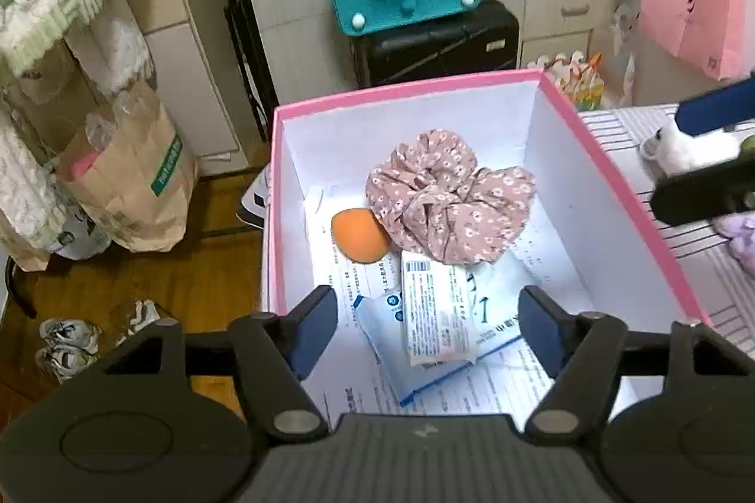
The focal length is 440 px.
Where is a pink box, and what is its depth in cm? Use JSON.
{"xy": [407, 96], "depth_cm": 30.6}
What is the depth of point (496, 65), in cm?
92.0
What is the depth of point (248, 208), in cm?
47.1
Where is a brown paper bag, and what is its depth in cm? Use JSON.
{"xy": [128, 180], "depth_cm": 78.5}
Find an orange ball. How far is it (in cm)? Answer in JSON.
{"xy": [359, 233], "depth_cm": 30.7}
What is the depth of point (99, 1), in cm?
64.4
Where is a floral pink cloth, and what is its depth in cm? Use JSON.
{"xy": [449, 204], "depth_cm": 27.1}
